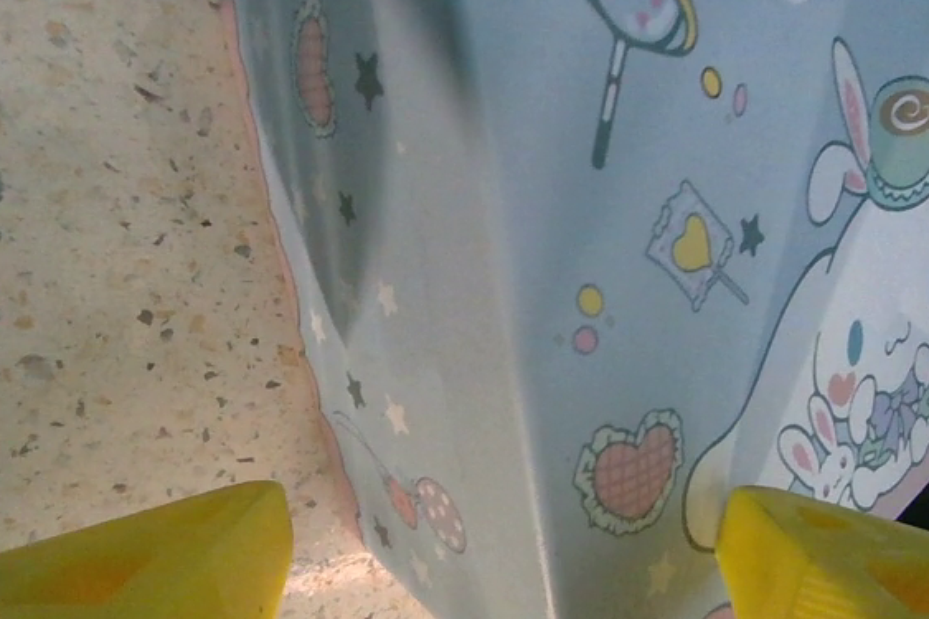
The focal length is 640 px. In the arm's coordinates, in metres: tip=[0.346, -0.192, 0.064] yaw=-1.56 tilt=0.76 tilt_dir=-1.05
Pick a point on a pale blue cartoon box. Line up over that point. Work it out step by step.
Pale blue cartoon box: at (646, 174)
Where the gripper would land: (505, 517)
Offset right in the picture ≈ 0.003 m
Offset up in the picture ≈ 0.049 m
Picture right, in the arm's axes = (cos(yaw), sin(yaw)) = (cos(-1.56), sin(-1.56)) = (0.011, -1.000)
Picture up, in the arm's axes = (-sin(yaw), cos(yaw)) = (1.000, 0.011)
Move = offset right × picture right + offset up × picture up = 0.003 × (0.011, -1.000) + 0.049 × (1.000, 0.011) = (0.049, -0.002) m
Goal = tip + move = (0.346, -0.192) + (0.049, -0.002) = (0.395, -0.194) m
Distance to move = √(0.049² + (-0.002)²) = 0.049 m
Lined up to begin with (within 0.02 m)? 0.049 ≥ 0.02, so no
